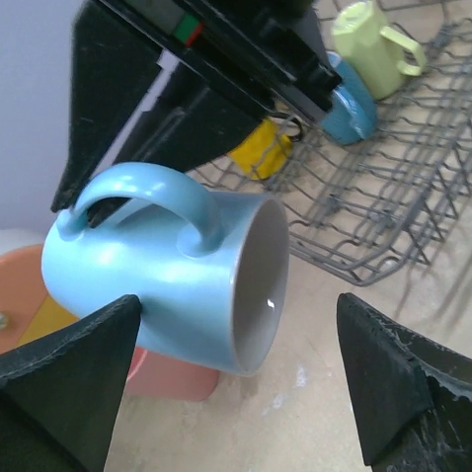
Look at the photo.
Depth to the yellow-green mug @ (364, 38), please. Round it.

Approximately 48 cm.

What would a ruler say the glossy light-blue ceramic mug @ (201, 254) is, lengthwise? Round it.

Approximately 11 cm.

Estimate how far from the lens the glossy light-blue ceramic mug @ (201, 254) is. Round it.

Approximately 13 cm.

